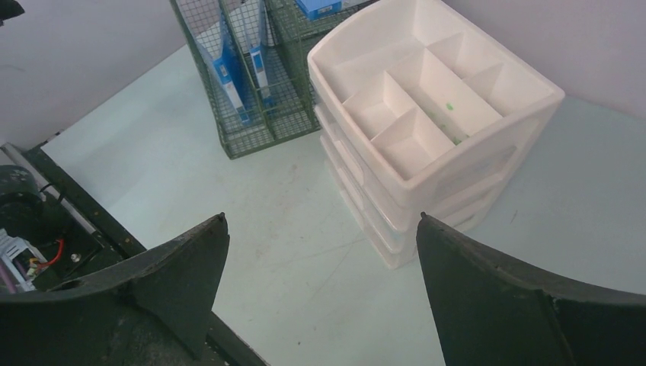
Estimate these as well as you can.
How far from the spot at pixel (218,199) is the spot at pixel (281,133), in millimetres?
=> 176 mm
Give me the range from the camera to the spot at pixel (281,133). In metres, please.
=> 0.651 m
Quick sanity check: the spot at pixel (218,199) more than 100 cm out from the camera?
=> No
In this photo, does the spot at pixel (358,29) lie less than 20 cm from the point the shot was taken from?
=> No
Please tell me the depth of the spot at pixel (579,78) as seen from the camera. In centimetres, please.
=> 61.2 cm
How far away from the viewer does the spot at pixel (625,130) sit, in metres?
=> 0.581 m
